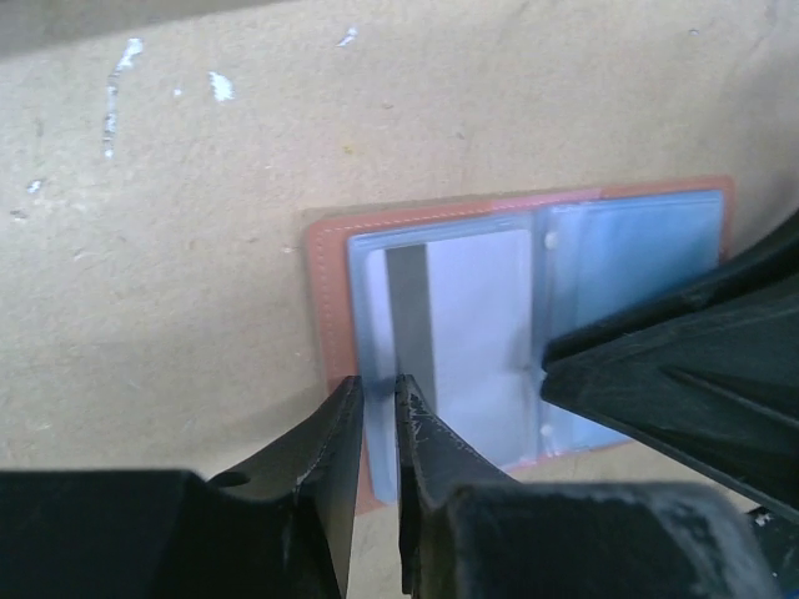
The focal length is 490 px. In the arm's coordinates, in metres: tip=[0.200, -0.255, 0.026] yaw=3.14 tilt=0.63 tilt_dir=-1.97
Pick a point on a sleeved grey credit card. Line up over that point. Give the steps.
Sleeved grey credit card: at (462, 302)
Going straight down, the gripper lands at: (370, 370)
Error right in the image ≈ 0.032 m
Error up in the image ≈ 0.021 m
Image right, in the arm's axes = (cos(yaw), sin(yaw)) = (cos(3.14), sin(3.14)) = (-1.000, 0.002)
Image up, in the arm's axes = (-sin(yaw), cos(yaw)) = (-0.002, -1.000)
Move = error right · image right + error up · image up = 0.032 · (-1.000, 0.002) + 0.021 · (-0.002, -1.000) = (-0.032, -0.021) m
Target = tip + move = (0.200, -0.255) + (-0.032, -0.021) = (0.168, -0.276) m
Distance to move = √((-0.032)² + (-0.021)²) = 0.038 m
Lined up already (within 0.02 m)? 0.038 ≥ 0.02, so no
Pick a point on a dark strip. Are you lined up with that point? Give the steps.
Dark strip: at (408, 286)
Going straight down, the gripper lands at: (370, 370)
Error right in the image ≈ 0.013 m
Error up in the image ≈ 0.027 m
Image right, in the arm's axes = (cos(yaw), sin(yaw)) = (cos(3.14), sin(3.14)) = (-1.000, 0.002)
Image up, in the arm's axes = (-sin(yaw), cos(yaw)) = (-0.002, -1.000)
Move = error right · image right + error up · image up = 0.013 · (-1.000, 0.002) + 0.027 · (-0.002, -1.000) = (-0.013, -0.027) m
Target = tip + move = (0.200, -0.255) + (-0.013, -0.027) = (0.187, -0.282) m
Distance to move = √((-0.013)² + (-0.027)²) = 0.030 m
Lined up (within 0.02 m)? 0.030 ≥ 0.02, so no
